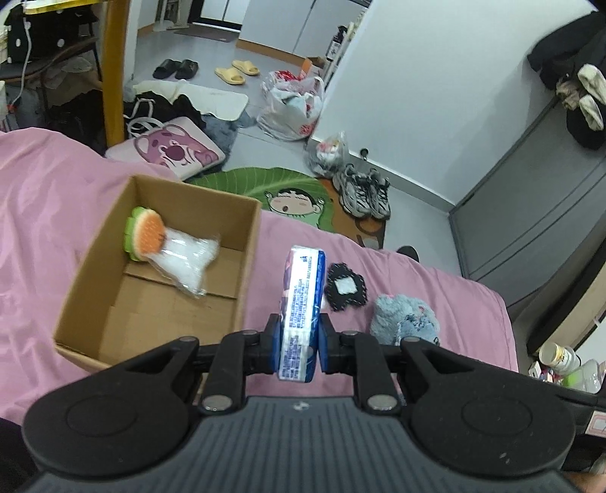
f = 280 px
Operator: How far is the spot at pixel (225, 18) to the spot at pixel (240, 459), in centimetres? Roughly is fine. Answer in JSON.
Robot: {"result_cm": 320}
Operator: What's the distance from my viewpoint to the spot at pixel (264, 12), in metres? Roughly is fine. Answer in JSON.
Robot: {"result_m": 1.63}
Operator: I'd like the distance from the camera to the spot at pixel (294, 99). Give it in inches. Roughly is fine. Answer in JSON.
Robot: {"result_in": 44}
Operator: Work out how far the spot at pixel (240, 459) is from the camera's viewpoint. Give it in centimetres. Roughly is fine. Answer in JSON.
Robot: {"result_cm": 4}
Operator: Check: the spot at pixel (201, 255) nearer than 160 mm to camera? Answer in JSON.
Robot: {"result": false}
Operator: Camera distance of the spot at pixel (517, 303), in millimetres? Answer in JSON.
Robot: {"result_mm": 899}
